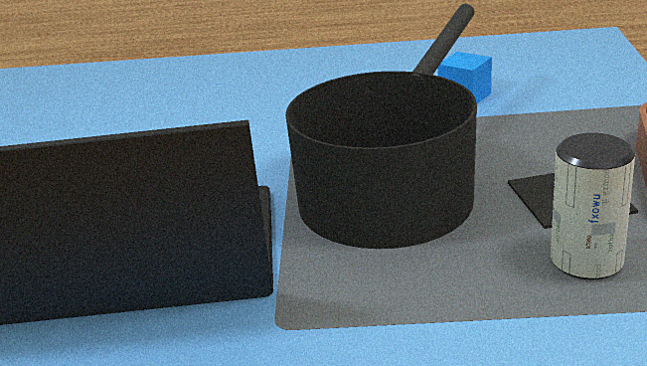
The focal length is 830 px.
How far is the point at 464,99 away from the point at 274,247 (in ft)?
0.849

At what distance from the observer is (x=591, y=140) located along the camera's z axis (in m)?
0.750

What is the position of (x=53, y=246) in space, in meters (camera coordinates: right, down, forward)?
(-0.240, 0.056, 0.731)

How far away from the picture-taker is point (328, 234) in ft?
2.833

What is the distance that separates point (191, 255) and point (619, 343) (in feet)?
1.227

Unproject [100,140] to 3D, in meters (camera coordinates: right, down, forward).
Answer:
(-0.182, -0.034, 0.672)

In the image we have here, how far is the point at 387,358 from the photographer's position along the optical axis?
700 mm

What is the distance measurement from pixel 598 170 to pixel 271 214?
1.188 ft

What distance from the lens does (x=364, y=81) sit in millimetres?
962

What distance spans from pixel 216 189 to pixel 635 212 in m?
0.441

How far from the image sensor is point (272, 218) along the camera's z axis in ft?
3.004

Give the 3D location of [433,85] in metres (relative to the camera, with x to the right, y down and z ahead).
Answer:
(0.124, -0.111, 0.939)

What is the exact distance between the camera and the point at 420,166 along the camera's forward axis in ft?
2.633

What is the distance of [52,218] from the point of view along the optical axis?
713 mm

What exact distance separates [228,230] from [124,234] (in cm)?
9.1

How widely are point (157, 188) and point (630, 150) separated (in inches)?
16.14

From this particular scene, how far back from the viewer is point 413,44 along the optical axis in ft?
4.485

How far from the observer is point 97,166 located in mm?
686
